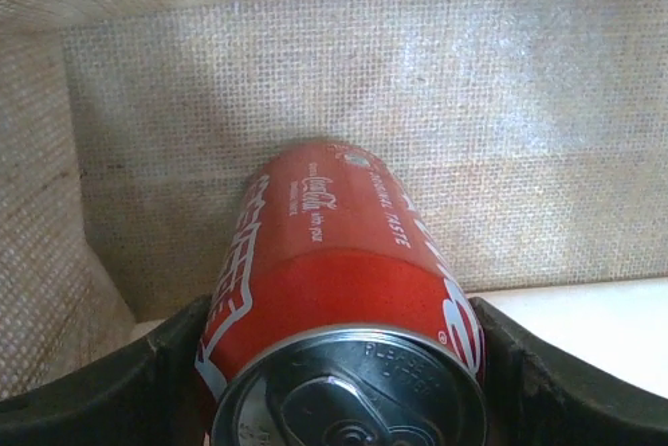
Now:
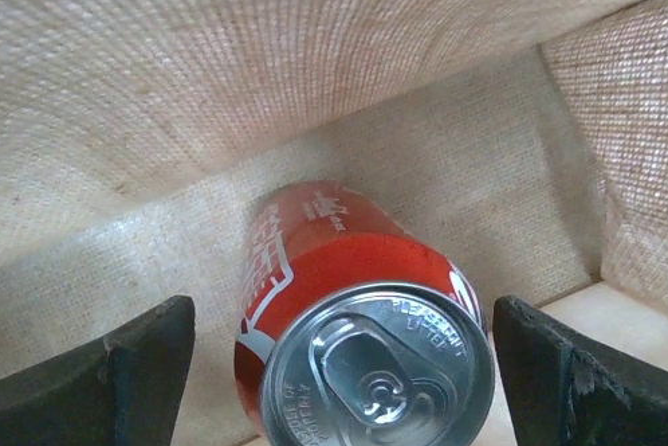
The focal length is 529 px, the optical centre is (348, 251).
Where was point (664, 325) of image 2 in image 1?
out of view
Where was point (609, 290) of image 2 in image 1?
out of view
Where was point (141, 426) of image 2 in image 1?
on the gripper
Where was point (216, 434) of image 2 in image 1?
hidden
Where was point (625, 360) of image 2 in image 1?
on the gripper
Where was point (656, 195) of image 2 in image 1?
out of view
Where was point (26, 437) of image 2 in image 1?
on the gripper
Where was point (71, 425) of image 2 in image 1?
on the gripper
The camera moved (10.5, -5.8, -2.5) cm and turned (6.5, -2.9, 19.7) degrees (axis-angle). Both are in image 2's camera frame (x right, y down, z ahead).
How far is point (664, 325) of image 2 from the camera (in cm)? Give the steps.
In image 1: out of view, so can't triangulate
Depth ≈ 19.2 cm
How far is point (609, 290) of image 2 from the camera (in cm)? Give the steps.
In image 1: out of view, so can't triangulate
Depth ≈ 22.6 cm
